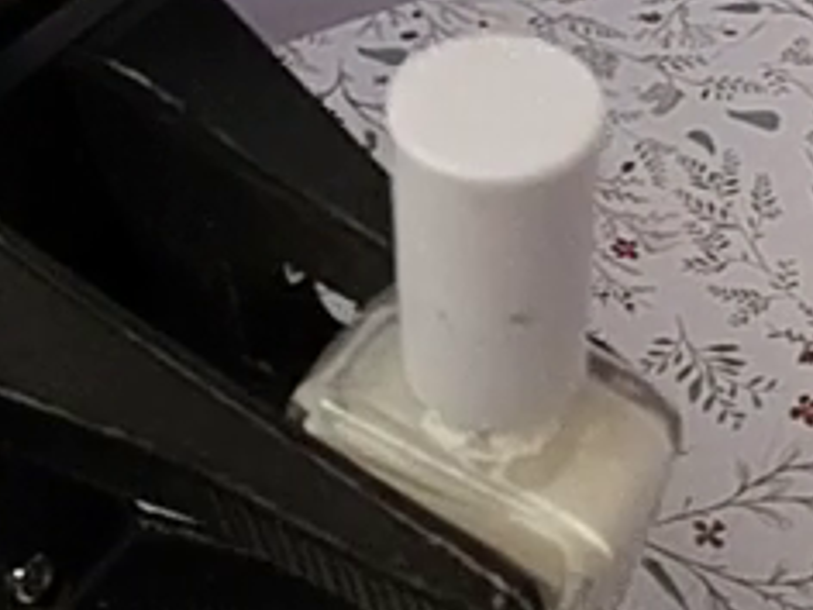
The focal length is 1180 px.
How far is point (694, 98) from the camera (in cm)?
66.2
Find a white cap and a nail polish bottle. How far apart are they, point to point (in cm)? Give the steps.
White cap: pixel (494, 115), depth ≈ 8.2 cm
Nail polish bottle: pixel (470, 391), depth ≈ 9.5 cm
Difference across the image ≈ 2.2 cm
Depth difference = 9.5 - 8.2 = 1.3 cm
Straight-line distance = √(difference across the image² + depth difference²) = √(2.2² + 1.3²) = 2.6 cm
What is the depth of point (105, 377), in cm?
10.6
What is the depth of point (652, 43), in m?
0.708
